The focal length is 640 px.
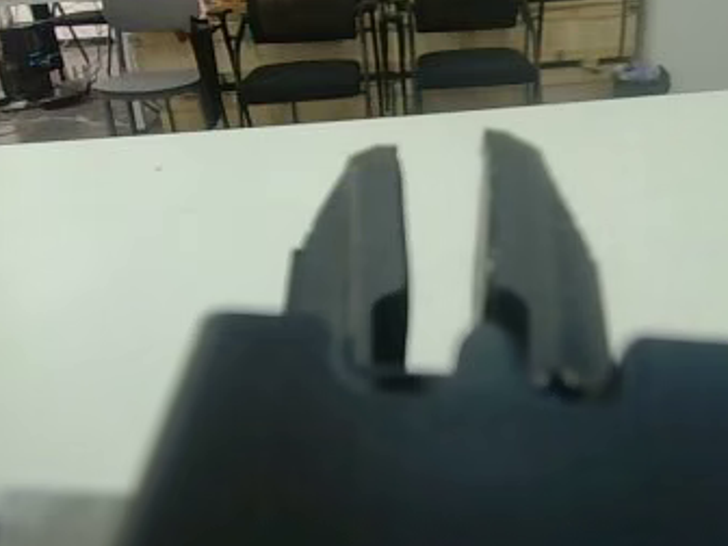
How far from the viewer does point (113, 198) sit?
55.8 cm

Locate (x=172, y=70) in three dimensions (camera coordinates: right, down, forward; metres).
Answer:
(-0.712, -0.758, 2.415)

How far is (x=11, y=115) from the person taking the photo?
3.411m

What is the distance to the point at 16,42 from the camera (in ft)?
10.729

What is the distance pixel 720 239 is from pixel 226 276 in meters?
0.310

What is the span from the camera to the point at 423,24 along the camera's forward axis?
233.6 cm

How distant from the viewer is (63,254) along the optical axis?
0.467 metres

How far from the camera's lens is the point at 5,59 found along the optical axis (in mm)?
3297

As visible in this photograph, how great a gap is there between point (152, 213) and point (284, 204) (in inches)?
4.05

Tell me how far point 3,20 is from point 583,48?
283.8 cm

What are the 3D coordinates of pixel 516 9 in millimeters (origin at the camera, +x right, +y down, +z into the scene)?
(580, -1008, 2321)

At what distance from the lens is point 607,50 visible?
2568 mm

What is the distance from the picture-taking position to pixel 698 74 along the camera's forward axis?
2.417 m

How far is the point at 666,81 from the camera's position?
2473 mm

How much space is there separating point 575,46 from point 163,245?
8.272 ft

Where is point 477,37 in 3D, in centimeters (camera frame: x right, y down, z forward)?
(45.6, -95.2, 248.1)
